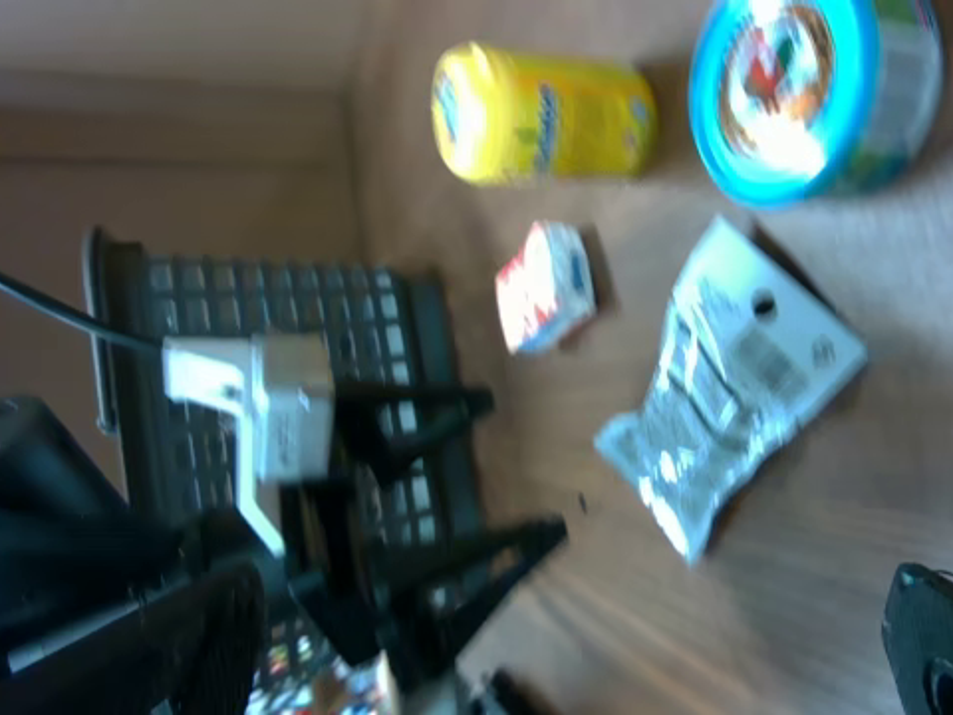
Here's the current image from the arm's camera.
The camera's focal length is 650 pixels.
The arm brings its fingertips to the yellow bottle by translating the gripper 18 millimetres to the left, 51 millimetres up and 211 millimetres forward.
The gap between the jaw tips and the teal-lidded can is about 160 millimetres.
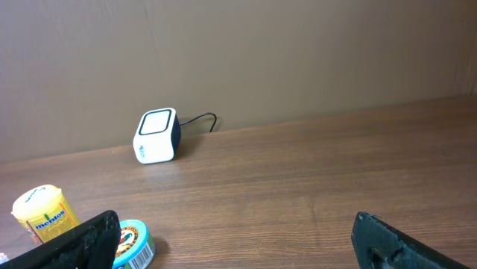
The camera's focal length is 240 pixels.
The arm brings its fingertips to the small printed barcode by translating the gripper 115 millimetres to the left, 189 millimetres down and 132 millimetres forward.
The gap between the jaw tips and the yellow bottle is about 343 millimetres.
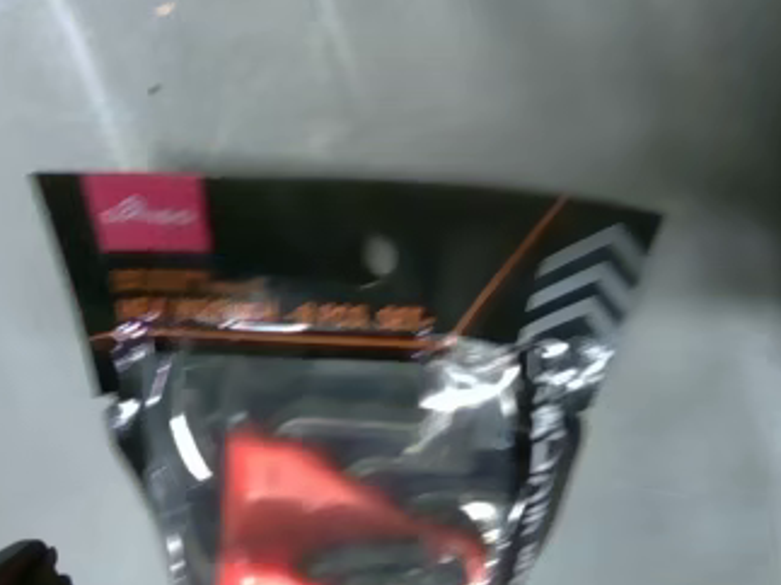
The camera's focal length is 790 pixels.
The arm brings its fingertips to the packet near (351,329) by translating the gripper 15 millimetres to the left, 19 millimetres up and 30 millimetres forward.
